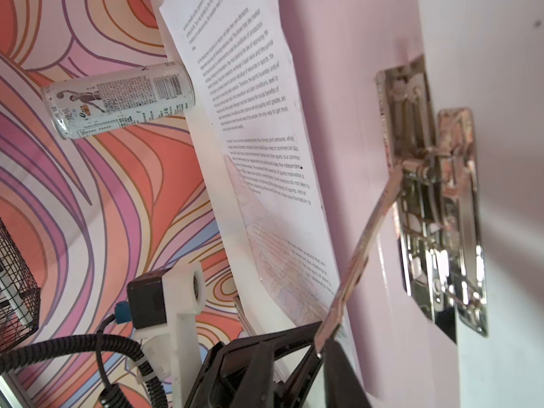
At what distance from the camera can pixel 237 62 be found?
0.212m

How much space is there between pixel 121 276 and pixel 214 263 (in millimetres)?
162

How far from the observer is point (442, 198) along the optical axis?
99 mm

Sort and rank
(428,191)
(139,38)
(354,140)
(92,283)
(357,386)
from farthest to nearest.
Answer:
(92,283) → (139,38) → (354,140) → (428,191) → (357,386)

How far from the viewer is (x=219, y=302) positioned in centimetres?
65.0

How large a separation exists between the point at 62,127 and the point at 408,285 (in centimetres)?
35.3

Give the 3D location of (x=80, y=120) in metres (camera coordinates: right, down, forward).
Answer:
(-0.198, -0.083, 0.328)

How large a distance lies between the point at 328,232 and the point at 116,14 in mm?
484

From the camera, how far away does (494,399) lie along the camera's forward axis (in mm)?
107

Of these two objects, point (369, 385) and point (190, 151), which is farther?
point (190, 151)

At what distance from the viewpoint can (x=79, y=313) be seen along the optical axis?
544 mm

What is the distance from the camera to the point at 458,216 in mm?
96

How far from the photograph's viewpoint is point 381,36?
97mm

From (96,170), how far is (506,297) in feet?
1.801

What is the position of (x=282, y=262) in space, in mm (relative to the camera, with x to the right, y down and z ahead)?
(11, 50, 282)

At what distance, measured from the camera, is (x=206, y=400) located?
0.631 feet

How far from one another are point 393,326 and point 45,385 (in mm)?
627

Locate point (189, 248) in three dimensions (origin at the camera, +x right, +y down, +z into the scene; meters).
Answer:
(-0.156, 0.078, 0.598)

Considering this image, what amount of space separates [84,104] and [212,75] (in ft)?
0.475

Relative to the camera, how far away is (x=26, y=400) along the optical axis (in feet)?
1.734

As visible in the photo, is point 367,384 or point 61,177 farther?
point 61,177

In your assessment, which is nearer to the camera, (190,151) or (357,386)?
(357,386)

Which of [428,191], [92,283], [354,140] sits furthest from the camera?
[92,283]
